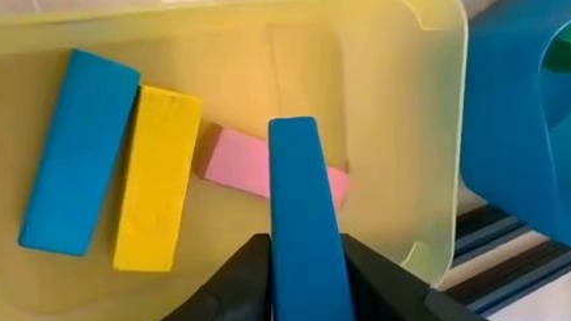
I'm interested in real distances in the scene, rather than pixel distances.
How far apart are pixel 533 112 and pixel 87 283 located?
8.49 inches

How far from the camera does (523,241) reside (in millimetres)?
315

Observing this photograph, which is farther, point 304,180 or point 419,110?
point 419,110

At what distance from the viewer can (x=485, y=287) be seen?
0.30m

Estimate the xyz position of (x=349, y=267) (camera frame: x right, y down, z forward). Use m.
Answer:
(0.013, 0.022, 0.086)

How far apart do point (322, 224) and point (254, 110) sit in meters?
0.12

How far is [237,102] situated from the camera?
7.66 inches

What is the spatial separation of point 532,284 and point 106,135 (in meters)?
0.31

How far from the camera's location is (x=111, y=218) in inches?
6.92

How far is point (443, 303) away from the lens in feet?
0.22

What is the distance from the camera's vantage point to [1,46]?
147 millimetres

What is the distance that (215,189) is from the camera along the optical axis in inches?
7.83

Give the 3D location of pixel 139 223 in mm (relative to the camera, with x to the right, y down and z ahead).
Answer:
(-58, 25, 165)

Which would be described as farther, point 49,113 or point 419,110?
point 419,110

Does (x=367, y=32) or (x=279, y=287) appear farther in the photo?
(x=367, y=32)

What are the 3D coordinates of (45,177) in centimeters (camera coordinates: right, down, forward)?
(-8.6, 0.6, 14.7)

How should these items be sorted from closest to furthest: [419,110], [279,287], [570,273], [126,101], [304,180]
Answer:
[279,287]
[304,180]
[126,101]
[419,110]
[570,273]

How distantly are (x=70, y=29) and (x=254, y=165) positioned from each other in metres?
0.09

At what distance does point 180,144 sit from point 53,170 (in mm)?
47

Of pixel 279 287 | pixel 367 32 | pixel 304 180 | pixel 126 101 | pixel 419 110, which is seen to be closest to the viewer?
pixel 279 287

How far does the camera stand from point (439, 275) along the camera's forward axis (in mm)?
188

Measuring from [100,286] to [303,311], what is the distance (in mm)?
141

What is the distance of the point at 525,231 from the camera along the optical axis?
0.29m
